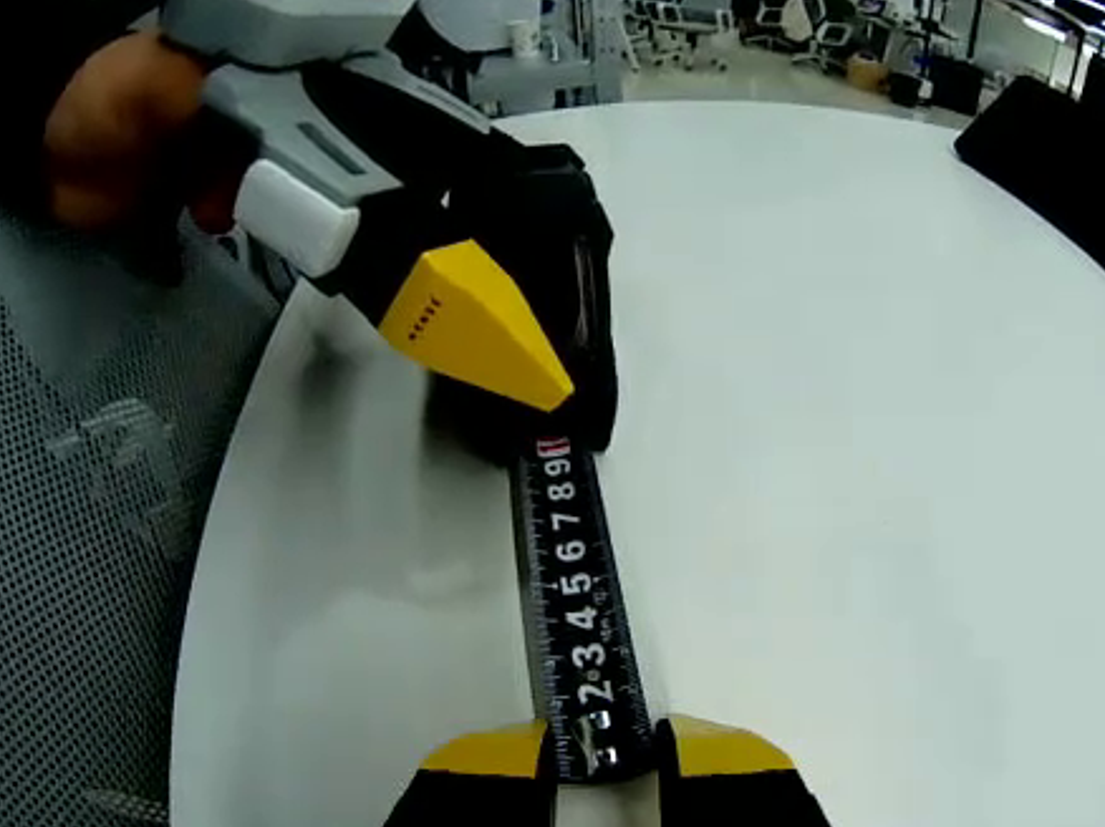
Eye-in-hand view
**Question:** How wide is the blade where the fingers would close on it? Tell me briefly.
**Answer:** It measures about 1.0 inches.

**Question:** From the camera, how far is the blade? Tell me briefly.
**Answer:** The depth is 5.3 inches.

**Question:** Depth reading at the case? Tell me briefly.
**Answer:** Maybe 5.5 inches.

